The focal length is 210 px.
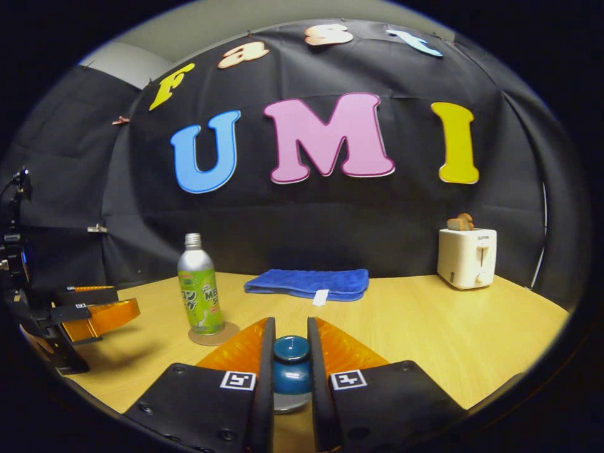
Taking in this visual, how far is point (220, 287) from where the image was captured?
1.991ft

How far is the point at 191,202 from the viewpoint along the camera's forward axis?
70.2 centimetres

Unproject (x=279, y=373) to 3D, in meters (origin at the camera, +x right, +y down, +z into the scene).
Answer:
(-0.010, 0.088, 0.080)

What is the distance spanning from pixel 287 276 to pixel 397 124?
661mm

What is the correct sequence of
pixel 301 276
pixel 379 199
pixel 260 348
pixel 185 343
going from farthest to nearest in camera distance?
pixel 301 276 > pixel 379 199 > pixel 185 343 > pixel 260 348

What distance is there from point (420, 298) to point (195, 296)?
0.50 m

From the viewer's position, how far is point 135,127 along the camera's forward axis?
0.66 m

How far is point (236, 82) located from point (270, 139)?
34.4cm

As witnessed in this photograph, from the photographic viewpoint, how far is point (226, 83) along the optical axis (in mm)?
560

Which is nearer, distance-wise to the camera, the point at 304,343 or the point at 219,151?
the point at 304,343

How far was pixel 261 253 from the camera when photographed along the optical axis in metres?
0.72

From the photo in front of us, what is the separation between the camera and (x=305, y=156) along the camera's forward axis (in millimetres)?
589

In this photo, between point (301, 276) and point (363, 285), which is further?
point (301, 276)

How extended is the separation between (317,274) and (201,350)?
475 mm

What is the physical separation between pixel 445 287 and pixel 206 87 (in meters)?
1.17

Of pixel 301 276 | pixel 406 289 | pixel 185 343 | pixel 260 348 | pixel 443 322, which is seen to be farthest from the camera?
pixel 301 276

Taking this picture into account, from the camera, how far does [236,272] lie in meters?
0.76

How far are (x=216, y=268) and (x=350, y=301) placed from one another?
0.58 meters

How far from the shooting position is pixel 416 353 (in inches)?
8.02

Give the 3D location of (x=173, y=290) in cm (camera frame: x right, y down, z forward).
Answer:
(-42.4, 24.3, 54.1)

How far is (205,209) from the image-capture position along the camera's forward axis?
0.70 meters

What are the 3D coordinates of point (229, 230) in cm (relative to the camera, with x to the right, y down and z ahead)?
(-26.6, 1.6, 71.1)

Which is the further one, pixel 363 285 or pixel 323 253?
pixel 323 253
